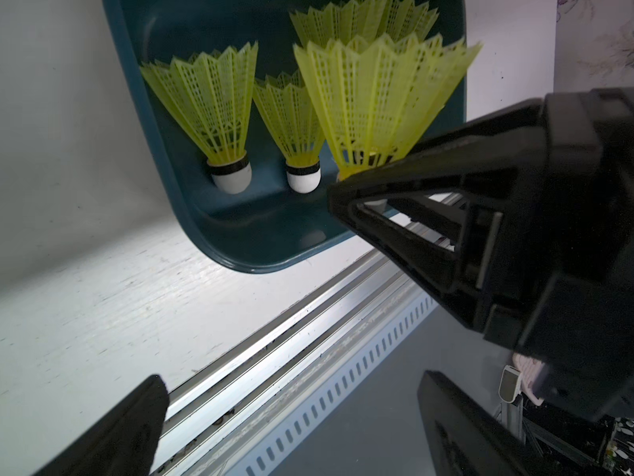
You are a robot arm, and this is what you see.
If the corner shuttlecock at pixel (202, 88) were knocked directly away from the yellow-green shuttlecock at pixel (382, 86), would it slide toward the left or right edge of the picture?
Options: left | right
left
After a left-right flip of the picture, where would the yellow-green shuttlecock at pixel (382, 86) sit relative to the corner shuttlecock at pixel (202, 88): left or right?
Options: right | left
left
